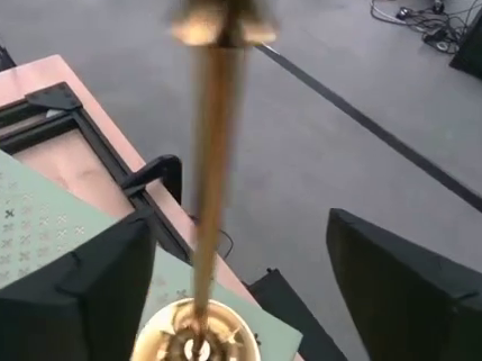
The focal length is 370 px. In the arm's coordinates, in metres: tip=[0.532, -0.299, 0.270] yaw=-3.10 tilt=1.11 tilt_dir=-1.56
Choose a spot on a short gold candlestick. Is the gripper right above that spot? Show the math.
Short gold candlestick: pixel (190, 343)
Spot straight below the gripper: (216, 339)
Error right in the picture ≈ -0.014 m
Error up in the picture ≈ -0.001 m
Picture right, in the arm's axes = (cos(yaw), sin(yaw)) = (cos(-3.10), sin(-3.10)) = (-0.999, -0.042)
Picture up, in the arm's axes = (-sin(yaw), cos(yaw)) = (0.042, -0.999)
Move = error right × picture right + error up × picture up = -0.014 × (-0.999, -0.042) + (-0.001) × (0.042, -0.999) = (0.014, 0.002) m
Target = tip + move = (0.532, -0.299) + (0.014, 0.002) = (0.546, -0.297) m
Distance to move = √(0.014² + 0.002²) = 0.014 m
Lined up (within 0.02 m)? 0.014 < 0.02, so yes
